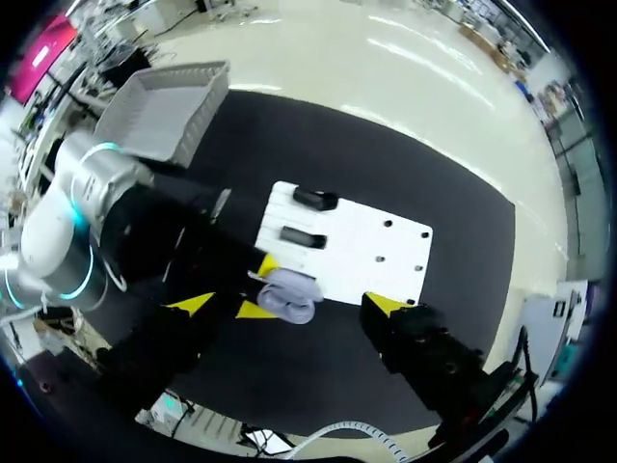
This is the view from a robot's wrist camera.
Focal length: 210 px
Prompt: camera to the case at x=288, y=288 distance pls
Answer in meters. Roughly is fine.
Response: 0.16 m

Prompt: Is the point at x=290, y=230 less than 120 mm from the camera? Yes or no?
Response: no

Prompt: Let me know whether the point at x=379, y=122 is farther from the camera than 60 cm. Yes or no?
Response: no

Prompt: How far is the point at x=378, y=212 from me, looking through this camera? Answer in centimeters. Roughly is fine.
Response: 32 cm

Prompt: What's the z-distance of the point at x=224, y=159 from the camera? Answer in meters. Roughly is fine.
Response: 0.34 m

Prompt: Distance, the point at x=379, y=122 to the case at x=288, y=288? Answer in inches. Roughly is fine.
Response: 15 in

